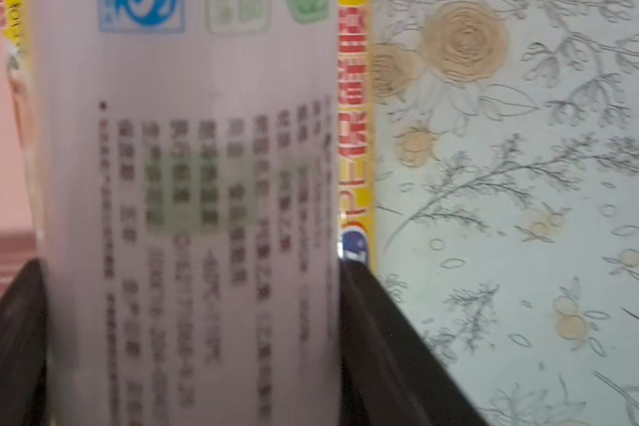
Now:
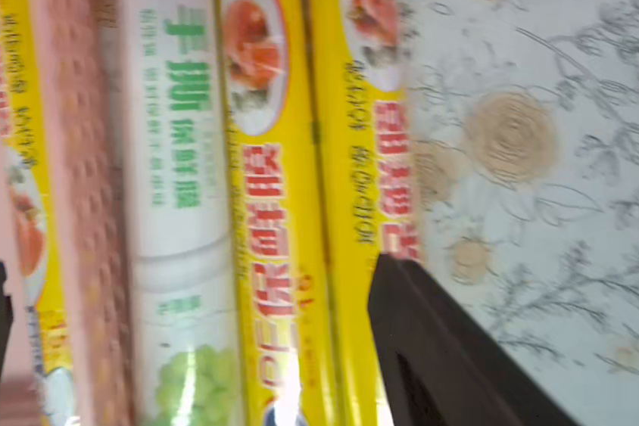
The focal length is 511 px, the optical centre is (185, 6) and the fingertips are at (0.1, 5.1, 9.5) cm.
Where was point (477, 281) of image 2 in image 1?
[421, 164]
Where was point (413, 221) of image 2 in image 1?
[364, 111]
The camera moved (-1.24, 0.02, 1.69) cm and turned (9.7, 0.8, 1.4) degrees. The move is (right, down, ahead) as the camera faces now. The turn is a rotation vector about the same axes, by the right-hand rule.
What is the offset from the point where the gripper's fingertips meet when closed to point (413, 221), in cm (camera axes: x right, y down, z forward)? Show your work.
Match in image 1: (364, 111)
Lens distortion: small
Without the rotation = (364, 111) rotated by (-9.7, -0.8, -1.4) degrees = (369, 200)
Disparity in x = 369 - 413 = -44 px
Pixels from centre = 369 - 185 = 184 px
Depth = (focal length * move right - pixels from centre * move ahead) / disparity = (511 * (-1.24) - 184 * 1.69) / (-44) = (-633.64 - 310.96) / (-44) = -944.6 / (-44) = 21.5 cm
Right of the camera ≈ 9.6 cm
Down from the camera ≈ 8.5 cm
Offset = (right, down, depth) - fingertips = (9.6, 8.5, 21.5) - (0.1, 5.1, 9.5) = (9.5, 3.4, 12.0) cm
Between the fingers? no
